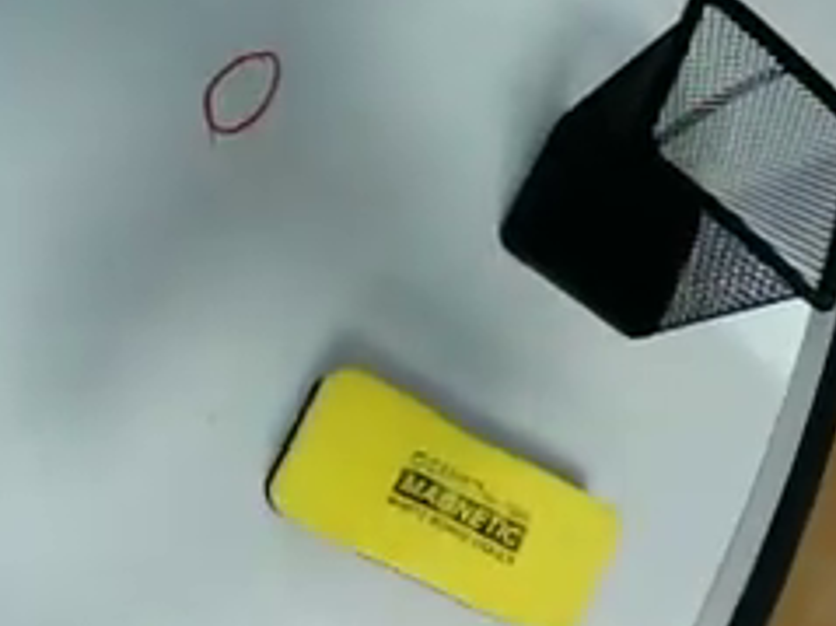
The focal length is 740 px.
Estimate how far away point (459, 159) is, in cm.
25.9
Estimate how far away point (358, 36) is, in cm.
25.3
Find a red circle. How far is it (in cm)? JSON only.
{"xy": [260, 57], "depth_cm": 24.4}
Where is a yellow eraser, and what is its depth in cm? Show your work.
Position in the image: (393, 480)
Endpoints: (410, 575), (481, 442)
Span in pixels = √((481 - 410)² + (575 - 442)²) = 151 px
Real span ≈ 4.6 cm
Distance from the camera = focal length · real span / span in pixels = 740 · 4.6 / 151 = 22.5 cm
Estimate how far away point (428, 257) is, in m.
0.253
